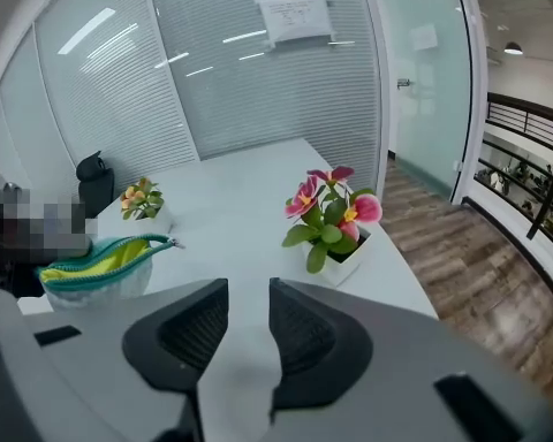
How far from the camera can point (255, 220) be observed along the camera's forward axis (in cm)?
38.1

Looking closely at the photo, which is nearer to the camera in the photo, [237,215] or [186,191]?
[237,215]

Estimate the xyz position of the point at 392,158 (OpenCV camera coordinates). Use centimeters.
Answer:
(158.0, -78.3, 208.2)

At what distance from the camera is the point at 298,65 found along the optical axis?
0.653m

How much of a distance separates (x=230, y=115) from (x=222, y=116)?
4.4 centimetres

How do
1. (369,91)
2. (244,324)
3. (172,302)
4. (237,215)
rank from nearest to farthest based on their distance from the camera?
(172,302) → (244,324) → (237,215) → (369,91)

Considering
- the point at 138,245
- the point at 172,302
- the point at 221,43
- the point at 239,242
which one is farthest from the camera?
the point at 221,43

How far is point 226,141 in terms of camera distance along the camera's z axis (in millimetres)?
851

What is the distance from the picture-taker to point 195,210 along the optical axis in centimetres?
45.6

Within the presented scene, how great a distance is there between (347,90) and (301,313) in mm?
1043

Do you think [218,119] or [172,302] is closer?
[172,302]

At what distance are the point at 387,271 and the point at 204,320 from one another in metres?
0.253

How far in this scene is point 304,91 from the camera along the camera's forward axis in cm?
73.6

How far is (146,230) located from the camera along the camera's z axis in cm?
35.6

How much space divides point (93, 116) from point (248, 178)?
3.789 ft

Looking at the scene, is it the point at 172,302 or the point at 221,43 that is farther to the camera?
the point at 221,43

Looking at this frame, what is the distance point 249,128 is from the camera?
0.823 m

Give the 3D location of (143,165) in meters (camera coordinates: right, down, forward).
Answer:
(-0.829, -0.333, 0.860)

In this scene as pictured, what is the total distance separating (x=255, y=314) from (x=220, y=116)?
0.899 meters

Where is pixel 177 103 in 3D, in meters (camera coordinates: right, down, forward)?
(-0.495, -0.601, 0.676)

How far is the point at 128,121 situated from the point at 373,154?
1503 millimetres

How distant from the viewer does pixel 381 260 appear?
0.254 m

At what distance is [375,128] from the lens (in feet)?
2.892
